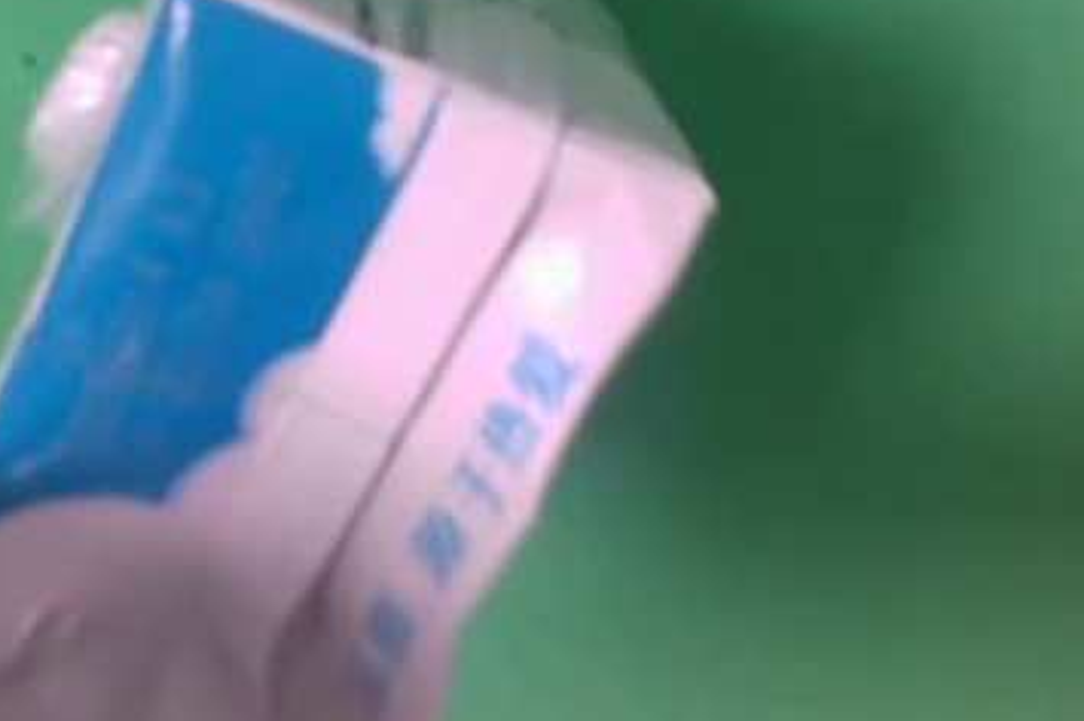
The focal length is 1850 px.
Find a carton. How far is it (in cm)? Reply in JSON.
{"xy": [322, 468], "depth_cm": 13.7}
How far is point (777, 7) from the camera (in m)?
0.24
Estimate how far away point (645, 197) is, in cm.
13.0
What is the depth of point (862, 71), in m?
0.24
